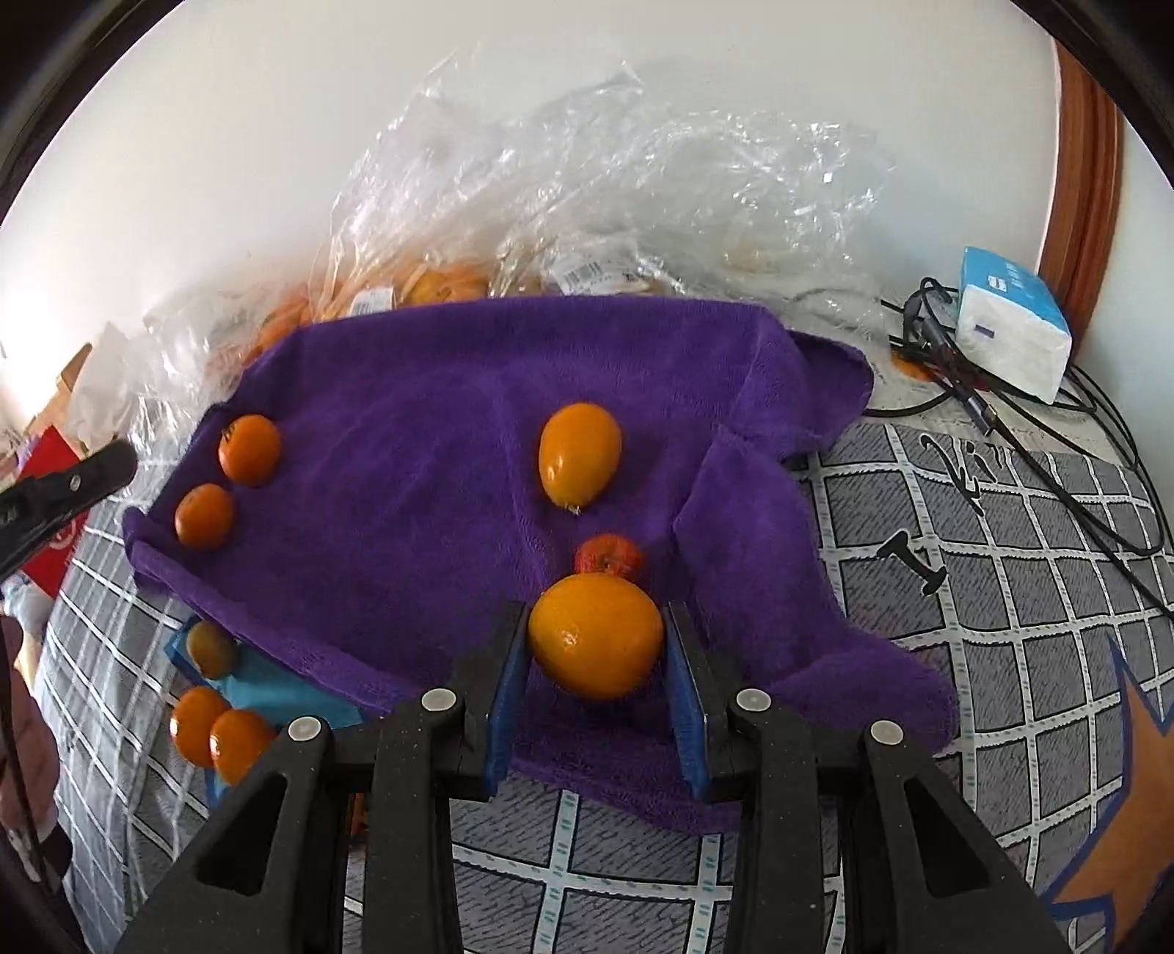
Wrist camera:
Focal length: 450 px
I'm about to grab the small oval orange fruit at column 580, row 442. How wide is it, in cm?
Maybe 3.1cm.
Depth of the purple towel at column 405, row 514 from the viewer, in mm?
It's 184mm away.
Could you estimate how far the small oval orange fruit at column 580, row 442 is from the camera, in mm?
That's 163mm.
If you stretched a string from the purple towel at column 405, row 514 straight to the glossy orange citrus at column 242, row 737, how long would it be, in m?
Around 0.118m.
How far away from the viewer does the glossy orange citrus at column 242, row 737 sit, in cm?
Estimated at 10.8cm.
